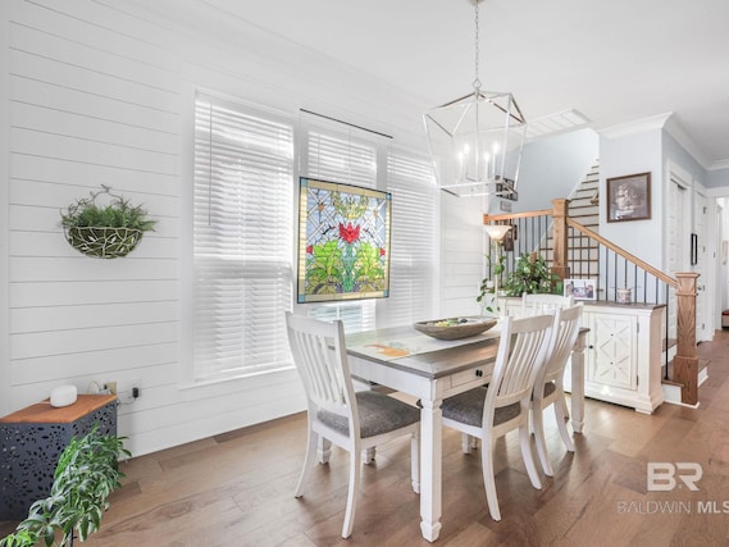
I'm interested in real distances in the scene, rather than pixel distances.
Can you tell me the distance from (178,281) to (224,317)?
0.41 metres

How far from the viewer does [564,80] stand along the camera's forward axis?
3499mm

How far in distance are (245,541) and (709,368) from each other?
5.41 m

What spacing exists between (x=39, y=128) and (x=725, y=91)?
551 cm

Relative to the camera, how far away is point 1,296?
209cm

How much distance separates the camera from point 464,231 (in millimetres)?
4705

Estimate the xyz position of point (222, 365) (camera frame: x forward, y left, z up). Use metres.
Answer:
(2.86, 1.03, -0.67)

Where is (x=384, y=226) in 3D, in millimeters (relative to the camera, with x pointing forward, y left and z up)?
(3777, -195, 453)

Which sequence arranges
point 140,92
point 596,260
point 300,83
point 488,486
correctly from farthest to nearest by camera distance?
1. point 596,260
2. point 300,83
3. point 140,92
4. point 488,486

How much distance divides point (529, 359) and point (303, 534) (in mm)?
1379

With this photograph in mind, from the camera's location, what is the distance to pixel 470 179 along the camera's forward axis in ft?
7.97

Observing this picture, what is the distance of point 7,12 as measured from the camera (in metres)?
2.11

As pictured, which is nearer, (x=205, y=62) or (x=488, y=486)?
(x=488, y=486)

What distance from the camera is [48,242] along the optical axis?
2.21 meters

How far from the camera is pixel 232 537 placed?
5.88ft

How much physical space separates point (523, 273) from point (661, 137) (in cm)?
227

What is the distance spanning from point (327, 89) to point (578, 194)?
467cm

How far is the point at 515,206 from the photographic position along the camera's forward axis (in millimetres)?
6328

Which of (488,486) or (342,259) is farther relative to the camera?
(342,259)

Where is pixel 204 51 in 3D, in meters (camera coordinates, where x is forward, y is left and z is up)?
(2.76, 1.11, 1.54)

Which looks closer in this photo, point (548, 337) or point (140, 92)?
point (548, 337)

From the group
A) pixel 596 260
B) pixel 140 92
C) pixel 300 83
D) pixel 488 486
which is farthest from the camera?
pixel 596 260

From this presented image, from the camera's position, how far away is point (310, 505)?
6.67 feet
